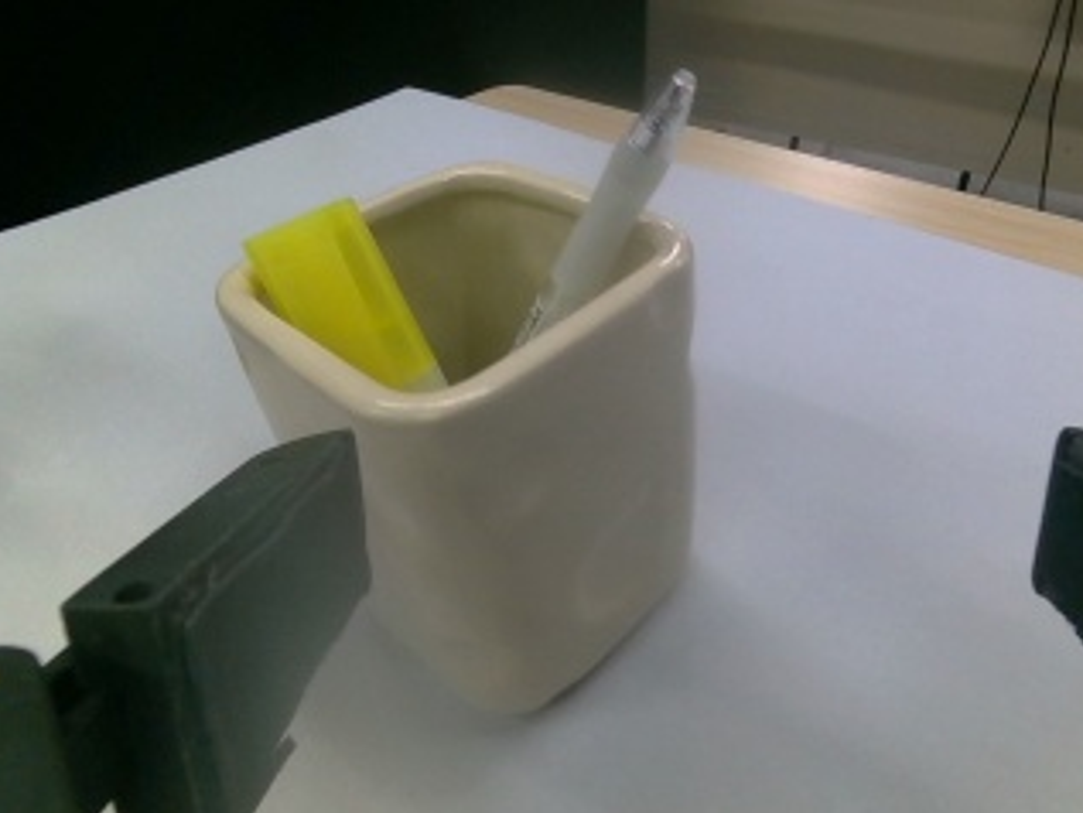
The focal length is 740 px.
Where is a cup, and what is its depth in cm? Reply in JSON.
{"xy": [497, 449], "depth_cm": 12.8}
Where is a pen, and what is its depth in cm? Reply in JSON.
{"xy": [606, 213], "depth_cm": 15.5}
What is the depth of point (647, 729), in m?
0.185
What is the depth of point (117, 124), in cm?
76.3
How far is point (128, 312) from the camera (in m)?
0.348
